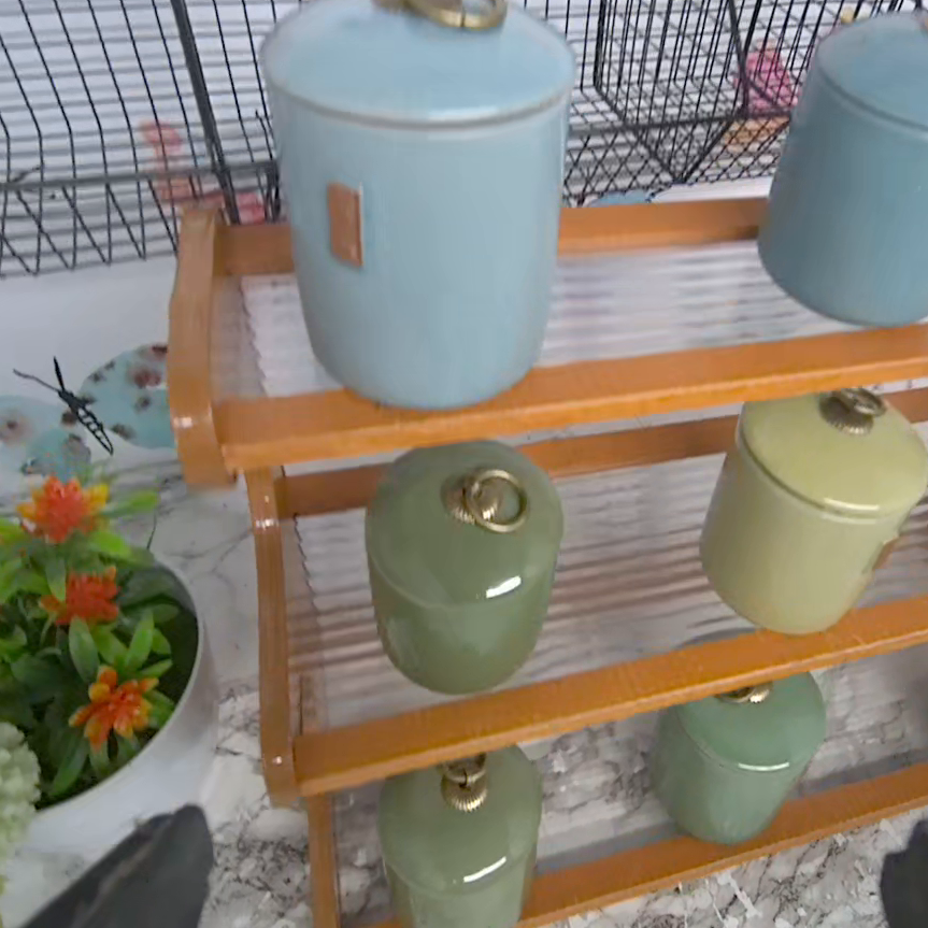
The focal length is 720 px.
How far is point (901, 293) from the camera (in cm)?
25.7
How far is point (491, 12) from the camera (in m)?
0.175
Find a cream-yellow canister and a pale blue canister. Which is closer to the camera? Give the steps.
Cream-yellow canister: at (828, 469), depth: about 28.4 cm
Pale blue canister: at (419, 84), depth: about 16.3 cm
Depths: 16.3 < 28.4
Answer: pale blue canister
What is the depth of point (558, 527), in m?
0.271
